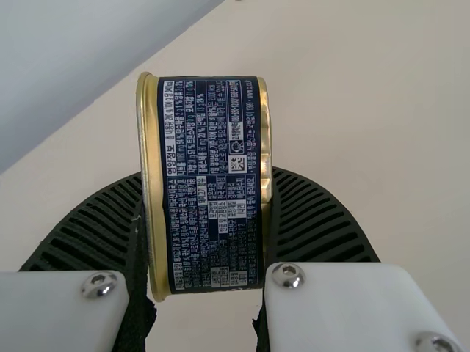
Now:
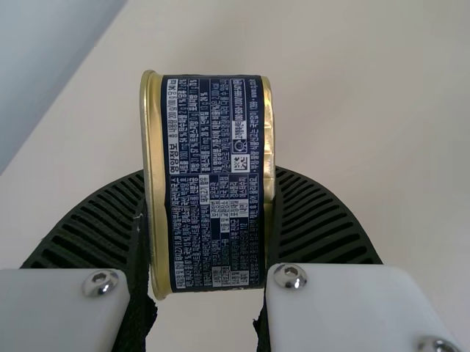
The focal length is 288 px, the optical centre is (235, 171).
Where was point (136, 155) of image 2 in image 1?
hidden
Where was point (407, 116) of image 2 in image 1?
[432, 211]
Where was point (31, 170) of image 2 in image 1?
[12, 181]
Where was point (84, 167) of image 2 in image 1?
[69, 191]
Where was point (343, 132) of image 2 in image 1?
[359, 214]
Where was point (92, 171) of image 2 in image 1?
[76, 198]
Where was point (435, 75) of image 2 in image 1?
[464, 174]
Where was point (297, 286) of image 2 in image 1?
on the gripper
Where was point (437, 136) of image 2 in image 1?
[464, 241]
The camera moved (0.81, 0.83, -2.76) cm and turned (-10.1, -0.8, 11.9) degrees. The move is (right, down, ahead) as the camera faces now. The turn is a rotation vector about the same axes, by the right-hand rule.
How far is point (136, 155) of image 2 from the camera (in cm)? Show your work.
Same point in image 1: hidden, so can't triangulate
Depth ≈ 33.3 cm
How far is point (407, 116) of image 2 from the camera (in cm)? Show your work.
Same point in image 1: (432, 211)
Lens distortion: small
Without the rotation = (432, 211) rotated by (10.1, 0.8, -11.9) degrees = (437, 118)
Parallax in x = 437 - 407 = 30 px
Pixels from centre = 437 - 235 = 202 px
Depth = (focal length · move right - pixels from centre · move ahead) / parallax = (288 · 0.81 - 202 · (-2.76)) / 30 = (233.28 - (-557.52)) / 30 = 790.8 / 30 = 26.4 cm
